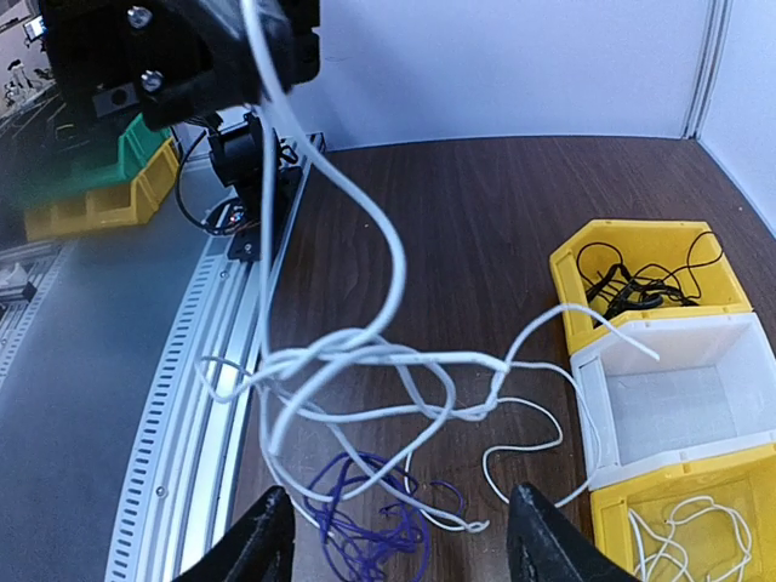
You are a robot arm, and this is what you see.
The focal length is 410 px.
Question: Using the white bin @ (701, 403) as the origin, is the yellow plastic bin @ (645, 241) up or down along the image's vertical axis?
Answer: Up

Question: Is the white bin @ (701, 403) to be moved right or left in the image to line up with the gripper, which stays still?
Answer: Left

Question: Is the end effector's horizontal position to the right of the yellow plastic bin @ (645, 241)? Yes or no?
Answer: No

